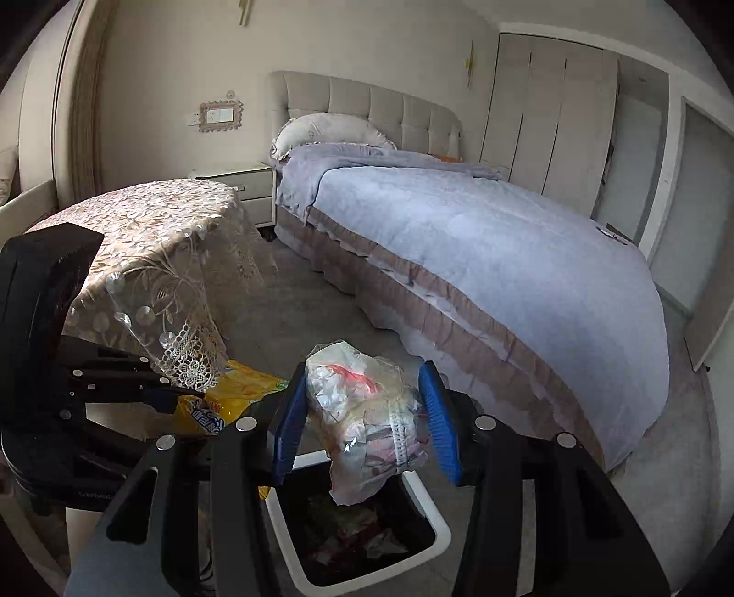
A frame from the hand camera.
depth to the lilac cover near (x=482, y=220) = 69cm
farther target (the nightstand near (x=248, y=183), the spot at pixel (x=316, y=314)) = The nightstand near (x=248, y=183)
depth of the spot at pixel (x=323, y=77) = 141cm
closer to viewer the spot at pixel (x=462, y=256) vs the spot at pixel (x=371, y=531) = The spot at pixel (x=371, y=531)
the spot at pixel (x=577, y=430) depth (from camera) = 44cm
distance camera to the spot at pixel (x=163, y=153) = 115cm
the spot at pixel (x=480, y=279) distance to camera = 63cm
